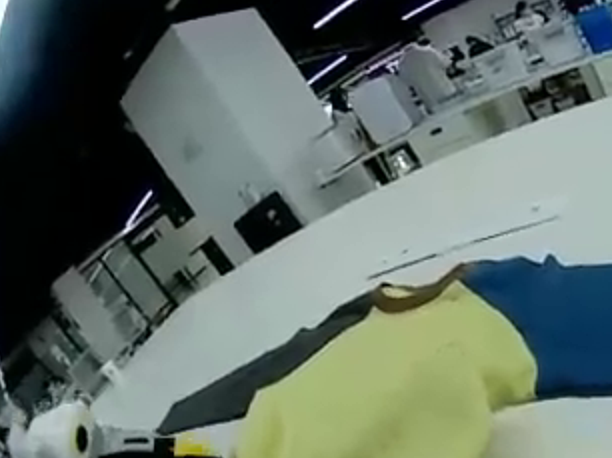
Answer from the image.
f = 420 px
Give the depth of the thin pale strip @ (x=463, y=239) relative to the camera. 0.51 meters
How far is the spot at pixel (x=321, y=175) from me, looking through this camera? 3.04 meters
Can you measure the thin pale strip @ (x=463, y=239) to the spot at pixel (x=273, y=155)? 2.64 meters
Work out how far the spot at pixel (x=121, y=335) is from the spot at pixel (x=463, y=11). 6.87 meters
